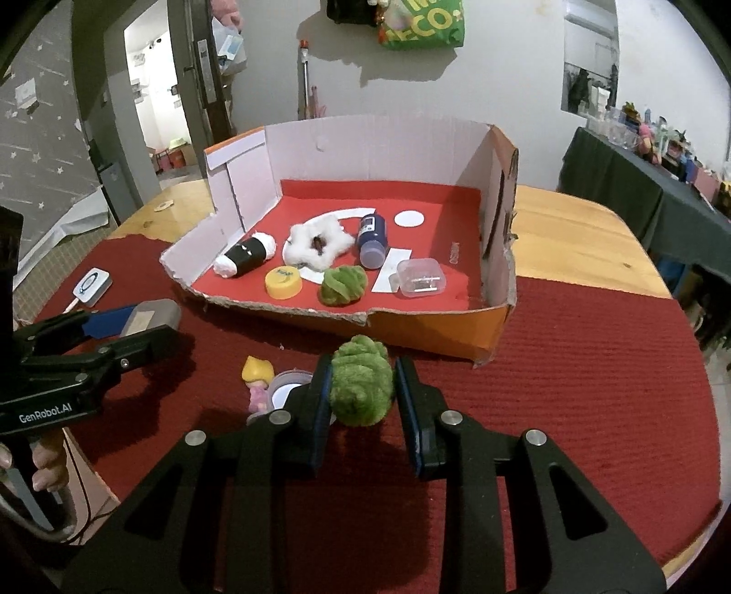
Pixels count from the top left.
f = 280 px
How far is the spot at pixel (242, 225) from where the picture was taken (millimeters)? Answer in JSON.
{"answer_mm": 301}

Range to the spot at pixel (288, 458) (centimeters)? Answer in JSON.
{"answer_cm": 6.9}

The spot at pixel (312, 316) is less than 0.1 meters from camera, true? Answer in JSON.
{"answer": false}

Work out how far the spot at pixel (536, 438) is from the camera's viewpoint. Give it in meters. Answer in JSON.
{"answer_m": 0.067}

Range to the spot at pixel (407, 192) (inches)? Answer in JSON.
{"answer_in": 12.1}

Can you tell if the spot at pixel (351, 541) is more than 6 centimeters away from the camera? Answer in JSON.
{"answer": true}

